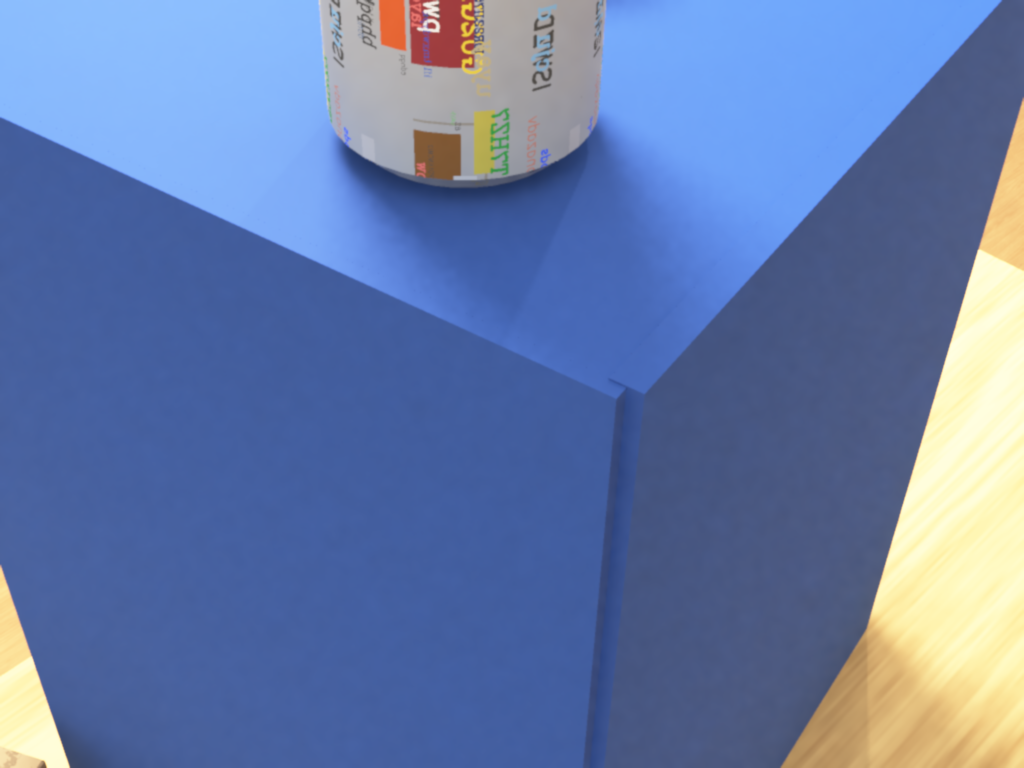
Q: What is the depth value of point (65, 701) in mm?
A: Looks like 521mm.
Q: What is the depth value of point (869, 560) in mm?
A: Looks like 557mm.
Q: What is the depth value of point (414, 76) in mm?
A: Looks like 281mm.
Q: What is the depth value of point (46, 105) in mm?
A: Looks like 326mm.
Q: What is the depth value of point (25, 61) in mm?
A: Looks like 340mm.
